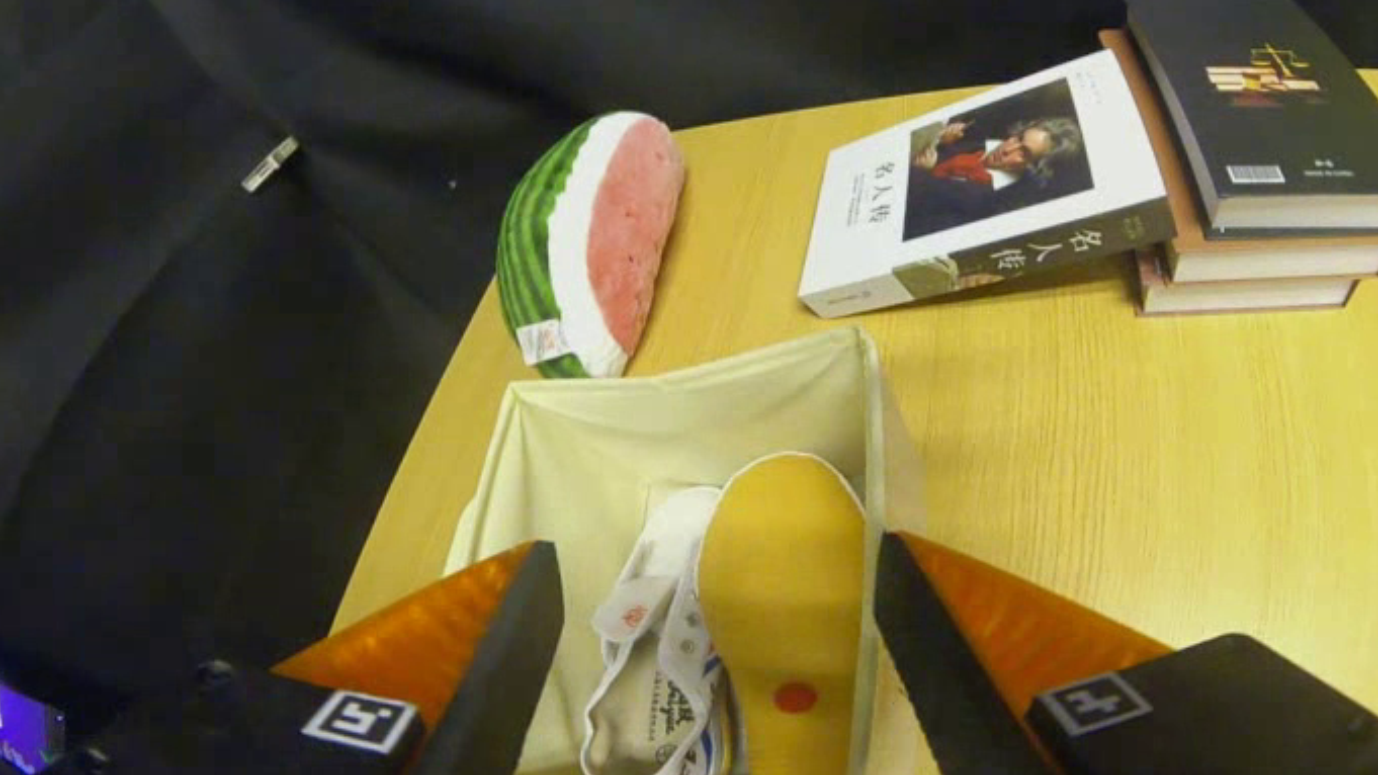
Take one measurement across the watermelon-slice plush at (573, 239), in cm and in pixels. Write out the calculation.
Real span ≈ 14.3 cm
Edge pixels: (504, 221), (661, 262)
Apparent span = sqrt((661 - 504)^2 + (262 - 221)^2) = 162 px
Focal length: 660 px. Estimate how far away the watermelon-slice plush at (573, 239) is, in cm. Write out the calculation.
Distance = focal length * real span / apparent span = 660 * 14.3 / 162 = 58.3 cm
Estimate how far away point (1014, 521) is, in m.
0.338
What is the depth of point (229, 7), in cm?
66.1
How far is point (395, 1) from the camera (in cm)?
68.0
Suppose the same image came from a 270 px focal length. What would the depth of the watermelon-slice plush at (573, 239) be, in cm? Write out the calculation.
Distance = focal length * real span / apparent span = 270 * 14.3 / 162 = 23.8 cm
